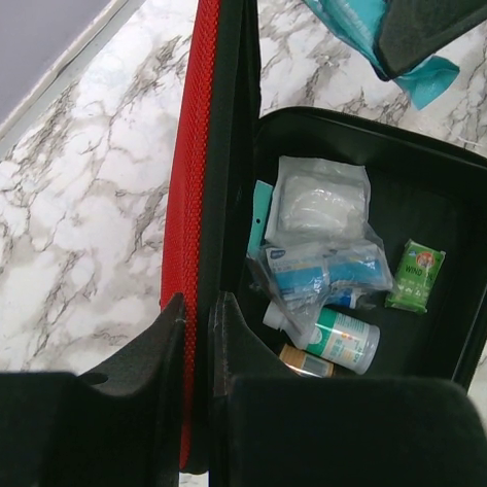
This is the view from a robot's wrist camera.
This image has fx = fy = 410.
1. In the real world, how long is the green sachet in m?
About 0.059 m
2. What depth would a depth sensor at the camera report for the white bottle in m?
About 0.348 m
